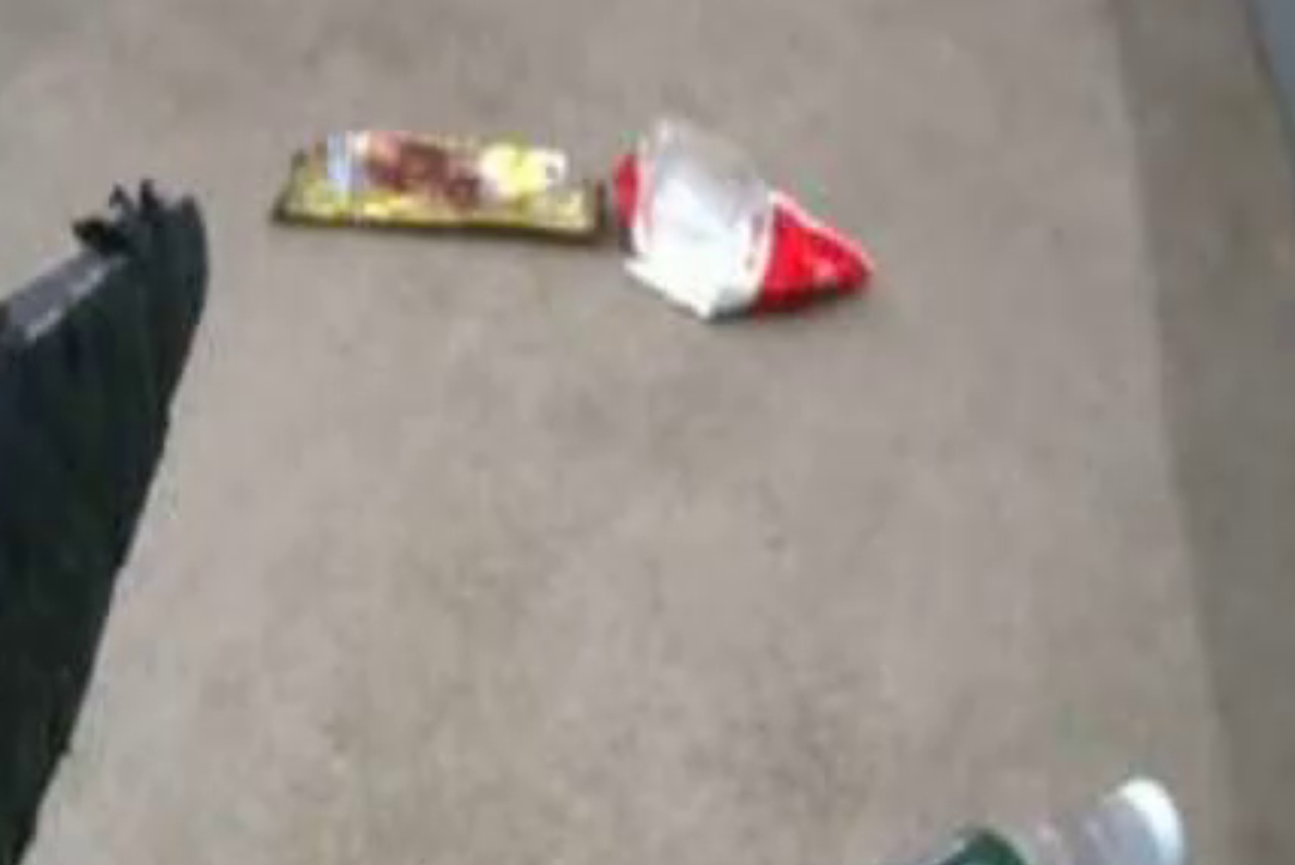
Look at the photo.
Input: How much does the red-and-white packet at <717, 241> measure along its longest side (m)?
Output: Approx. 0.13 metres
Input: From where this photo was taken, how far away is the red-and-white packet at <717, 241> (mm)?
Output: Approx. 891 millimetres
